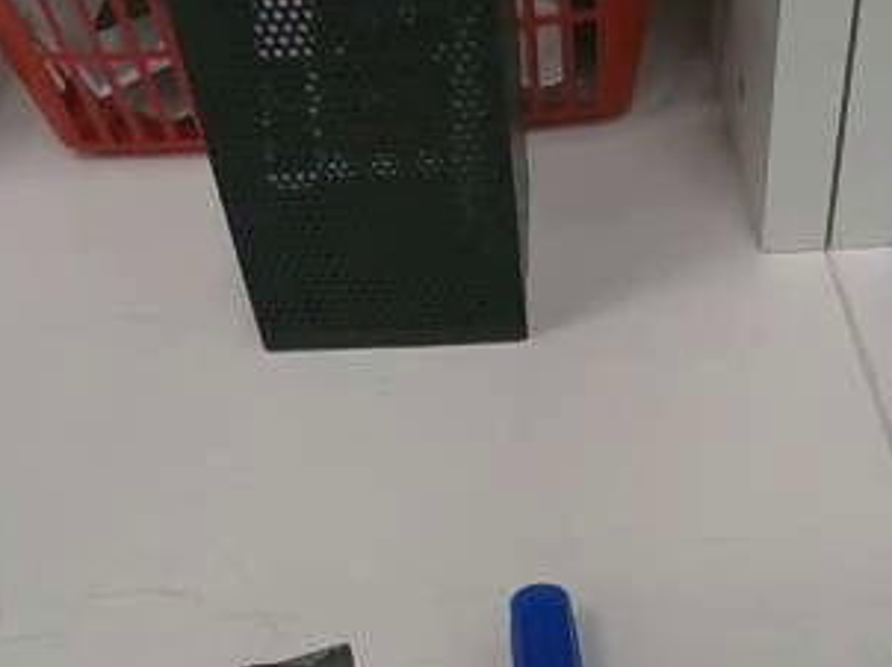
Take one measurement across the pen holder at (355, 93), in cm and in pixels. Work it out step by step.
Real size ≈ 7.2 cm
Edge pixels: (198, 104), (516, 82)
Size in pixels = sqrt((516 - 198)^2 + (104 - 82)^2) = 319 px
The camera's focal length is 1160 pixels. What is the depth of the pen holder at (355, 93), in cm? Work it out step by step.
Distance = focal length * real size / size in pixels = 1160 * 7.2 / 319 = 26.2 cm
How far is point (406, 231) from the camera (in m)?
0.285
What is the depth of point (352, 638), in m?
0.243
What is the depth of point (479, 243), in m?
0.288
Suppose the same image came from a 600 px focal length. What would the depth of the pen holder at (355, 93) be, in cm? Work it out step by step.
Distance = focal length * real size / size in pixels = 600 * 7.2 / 319 = 13.5 cm
